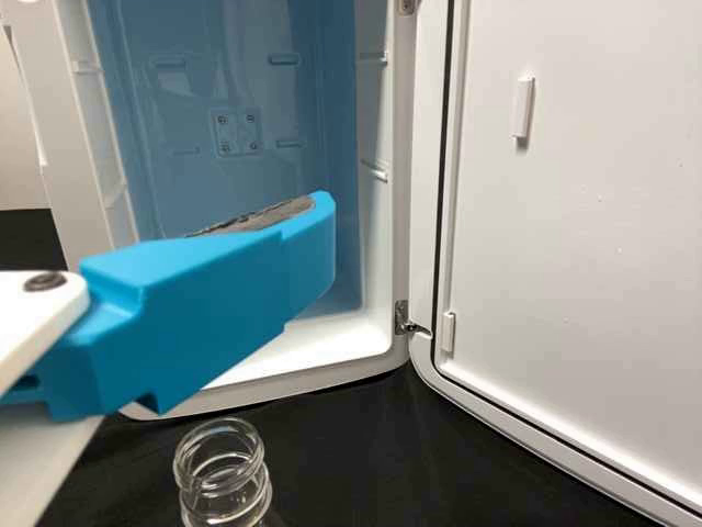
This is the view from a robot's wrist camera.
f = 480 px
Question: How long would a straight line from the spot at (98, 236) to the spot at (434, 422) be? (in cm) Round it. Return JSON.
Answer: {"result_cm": 29}

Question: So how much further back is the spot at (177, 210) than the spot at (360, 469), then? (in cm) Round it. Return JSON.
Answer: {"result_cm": 18}

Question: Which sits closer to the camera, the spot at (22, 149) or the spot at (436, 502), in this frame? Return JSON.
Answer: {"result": "spot at (436, 502)"}

